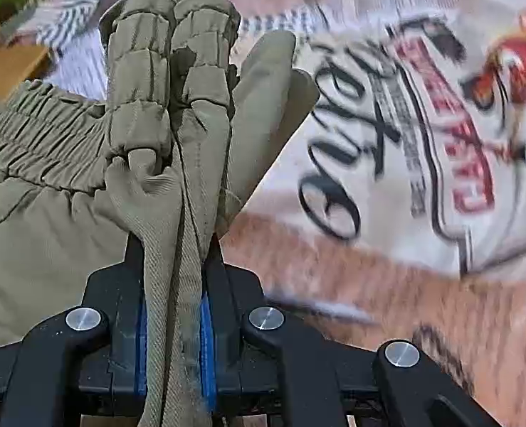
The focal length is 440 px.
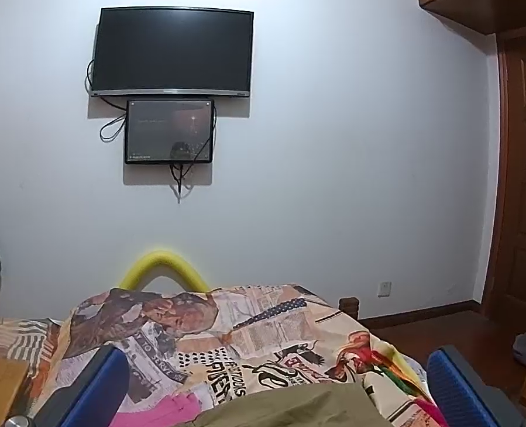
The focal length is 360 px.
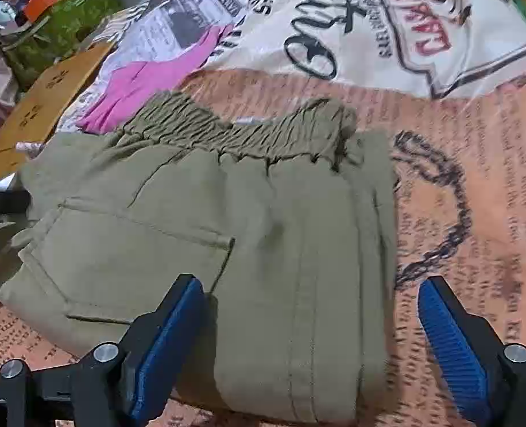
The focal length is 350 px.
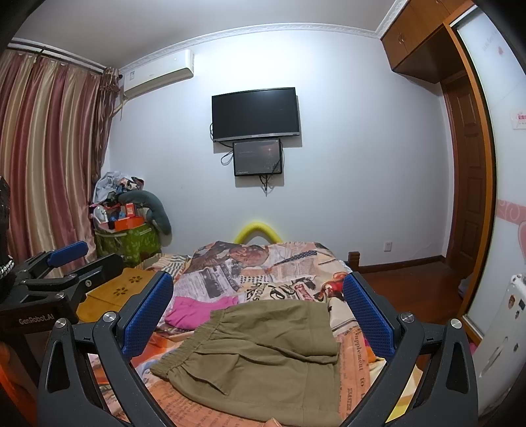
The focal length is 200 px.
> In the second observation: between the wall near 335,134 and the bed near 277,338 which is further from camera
the wall
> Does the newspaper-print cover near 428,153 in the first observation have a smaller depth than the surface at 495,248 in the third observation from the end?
yep
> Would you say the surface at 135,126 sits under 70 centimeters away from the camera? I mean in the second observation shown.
nope
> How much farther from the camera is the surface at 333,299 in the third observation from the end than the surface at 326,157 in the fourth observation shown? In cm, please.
37.2 centimeters
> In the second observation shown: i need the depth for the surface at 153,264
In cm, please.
161.6 centimeters
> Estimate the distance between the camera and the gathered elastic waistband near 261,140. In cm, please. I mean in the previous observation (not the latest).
20.0 centimeters
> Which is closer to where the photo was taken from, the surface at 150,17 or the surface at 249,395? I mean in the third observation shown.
the surface at 249,395
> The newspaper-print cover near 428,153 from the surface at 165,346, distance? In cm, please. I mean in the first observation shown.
31.6 centimeters
